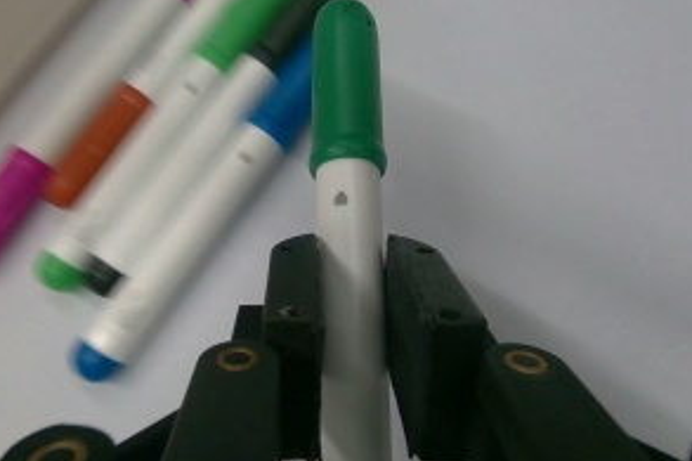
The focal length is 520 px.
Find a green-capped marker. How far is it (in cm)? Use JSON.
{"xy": [346, 55], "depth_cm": 11.8}
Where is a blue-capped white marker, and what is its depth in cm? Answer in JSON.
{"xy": [263, 138], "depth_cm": 16.2}
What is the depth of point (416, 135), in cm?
16.7
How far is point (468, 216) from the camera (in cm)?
15.4
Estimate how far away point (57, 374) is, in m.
0.162
